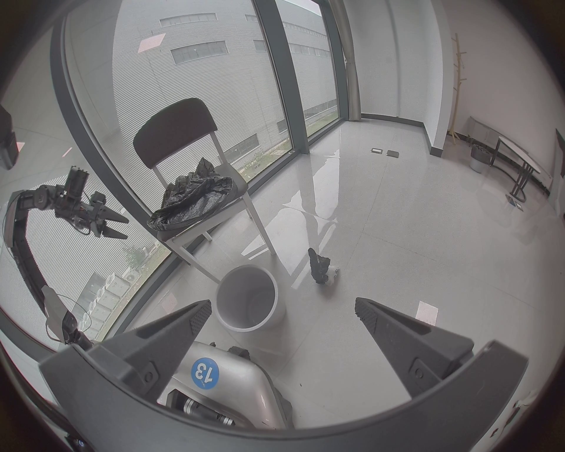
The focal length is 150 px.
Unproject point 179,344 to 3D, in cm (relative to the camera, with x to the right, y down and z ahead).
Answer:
(-4.9, 5.6, 5.2)

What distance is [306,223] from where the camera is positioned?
91.2 cm

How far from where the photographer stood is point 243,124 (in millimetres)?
1025

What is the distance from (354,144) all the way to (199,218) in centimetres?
176.8

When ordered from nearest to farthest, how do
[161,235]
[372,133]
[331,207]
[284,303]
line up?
[161,235] < [284,303] < [331,207] < [372,133]

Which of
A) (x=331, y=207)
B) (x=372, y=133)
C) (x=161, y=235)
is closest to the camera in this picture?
(x=161, y=235)

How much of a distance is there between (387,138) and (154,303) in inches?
108.04

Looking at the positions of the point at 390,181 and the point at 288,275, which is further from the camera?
the point at 390,181

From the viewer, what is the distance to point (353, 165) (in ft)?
3.969

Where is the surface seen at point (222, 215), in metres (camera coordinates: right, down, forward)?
(-0.214, -0.041, 0.534)

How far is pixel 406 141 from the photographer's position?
4.463ft

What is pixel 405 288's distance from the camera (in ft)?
1.714

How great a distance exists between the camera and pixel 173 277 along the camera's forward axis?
2.847 feet

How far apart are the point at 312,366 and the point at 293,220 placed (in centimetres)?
76.7

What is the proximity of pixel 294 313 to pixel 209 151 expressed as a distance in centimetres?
103.6

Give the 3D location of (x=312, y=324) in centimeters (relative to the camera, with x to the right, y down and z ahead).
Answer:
(12.7, 40.0, 55.2)

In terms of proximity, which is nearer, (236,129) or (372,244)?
(372,244)

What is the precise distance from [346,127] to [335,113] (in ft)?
1.209

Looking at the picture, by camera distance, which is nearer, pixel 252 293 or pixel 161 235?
pixel 161 235

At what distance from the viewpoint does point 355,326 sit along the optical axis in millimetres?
501

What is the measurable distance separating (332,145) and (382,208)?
43.15 inches

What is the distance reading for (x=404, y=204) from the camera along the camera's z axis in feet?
2.640

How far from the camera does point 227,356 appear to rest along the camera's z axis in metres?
0.348
